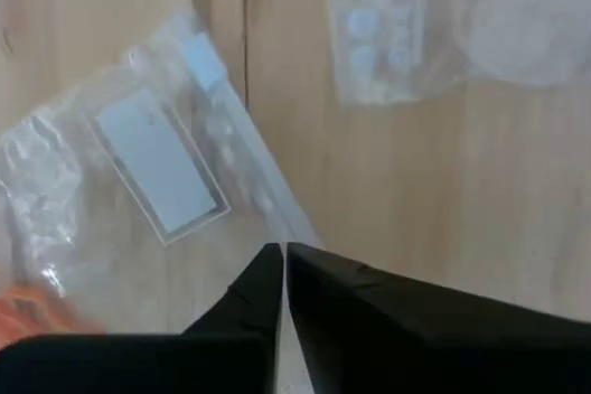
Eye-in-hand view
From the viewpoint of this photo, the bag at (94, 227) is 0.131 m away.
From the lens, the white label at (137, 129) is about 0.124 m away.
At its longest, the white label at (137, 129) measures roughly 0.047 m.
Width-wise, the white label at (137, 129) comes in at 0.022 m.
